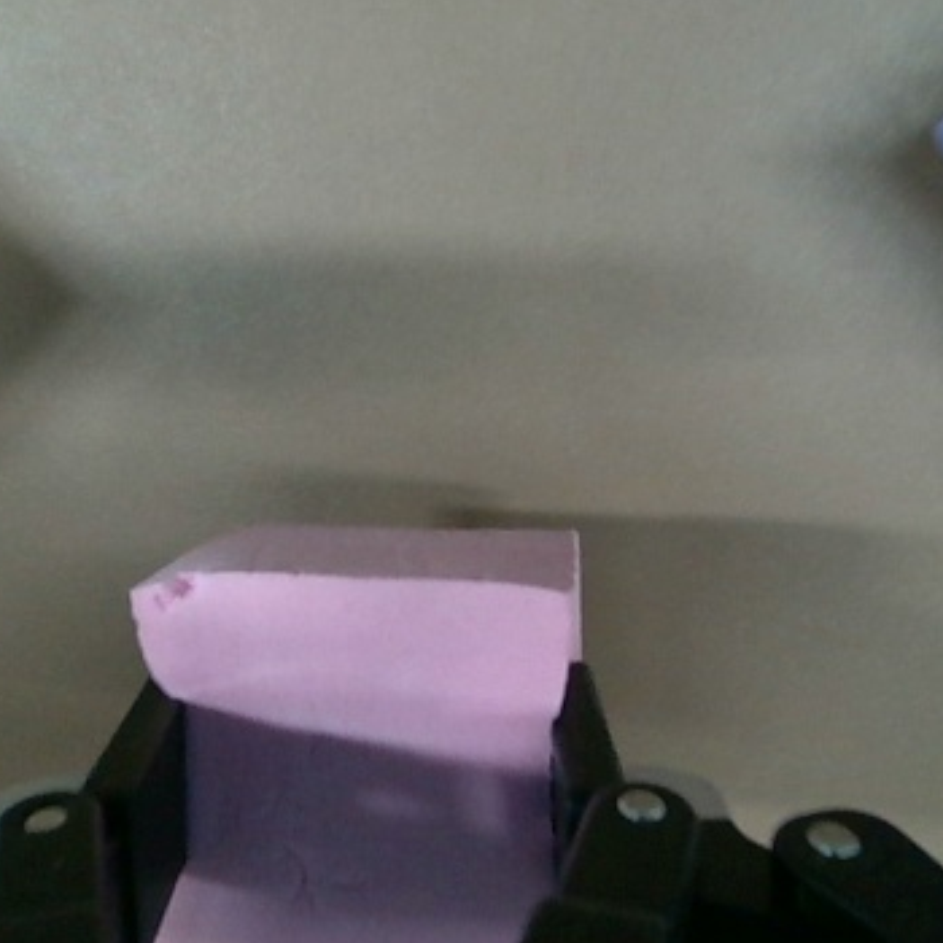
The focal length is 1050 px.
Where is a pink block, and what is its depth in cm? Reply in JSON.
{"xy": [370, 674], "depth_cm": 13.9}
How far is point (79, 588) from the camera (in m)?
0.266
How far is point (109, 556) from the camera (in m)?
0.263
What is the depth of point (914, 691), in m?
0.220
